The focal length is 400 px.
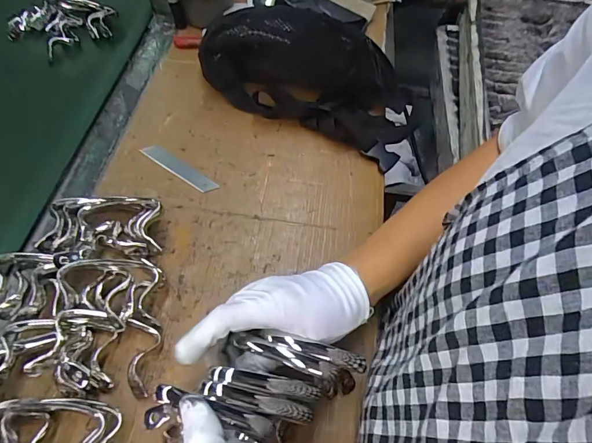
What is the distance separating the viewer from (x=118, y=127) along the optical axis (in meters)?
0.487

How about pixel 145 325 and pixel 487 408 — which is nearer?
pixel 487 408

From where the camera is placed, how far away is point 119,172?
45.2 centimetres

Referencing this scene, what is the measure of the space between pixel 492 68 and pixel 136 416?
79.8 centimetres

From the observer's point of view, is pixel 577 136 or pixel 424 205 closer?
pixel 577 136

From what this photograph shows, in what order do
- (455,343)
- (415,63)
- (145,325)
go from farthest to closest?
(415,63), (145,325), (455,343)

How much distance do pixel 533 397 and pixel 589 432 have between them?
0.095ft

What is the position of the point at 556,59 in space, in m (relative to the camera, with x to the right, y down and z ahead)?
(0.162, -0.101, 0.249)

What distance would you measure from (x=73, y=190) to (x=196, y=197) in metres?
0.134

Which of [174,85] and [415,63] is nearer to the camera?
[174,85]

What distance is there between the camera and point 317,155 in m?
0.483

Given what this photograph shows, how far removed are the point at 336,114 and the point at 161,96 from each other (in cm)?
23.0

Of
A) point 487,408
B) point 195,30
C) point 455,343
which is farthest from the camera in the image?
point 195,30

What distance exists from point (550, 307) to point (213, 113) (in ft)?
1.440

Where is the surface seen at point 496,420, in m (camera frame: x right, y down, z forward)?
(0.082, 0.082, 0.165)

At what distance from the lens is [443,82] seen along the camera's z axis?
2.751ft

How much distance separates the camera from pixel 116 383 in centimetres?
33.5

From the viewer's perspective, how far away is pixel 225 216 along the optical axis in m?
0.427

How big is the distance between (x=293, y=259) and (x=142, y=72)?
351mm

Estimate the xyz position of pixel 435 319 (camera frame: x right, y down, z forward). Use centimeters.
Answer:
(8.0, 5.6, 22.9)

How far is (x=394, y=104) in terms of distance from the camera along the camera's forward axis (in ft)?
1.674

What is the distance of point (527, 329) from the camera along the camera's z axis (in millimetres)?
169

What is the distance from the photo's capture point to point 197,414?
227 mm
